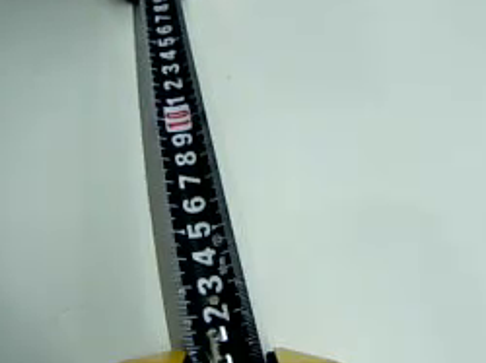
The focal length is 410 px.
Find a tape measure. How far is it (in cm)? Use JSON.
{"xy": [199, 261], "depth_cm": 13.5}
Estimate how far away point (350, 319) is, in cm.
13.8
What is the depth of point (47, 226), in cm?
15.3
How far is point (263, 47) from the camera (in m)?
0.213
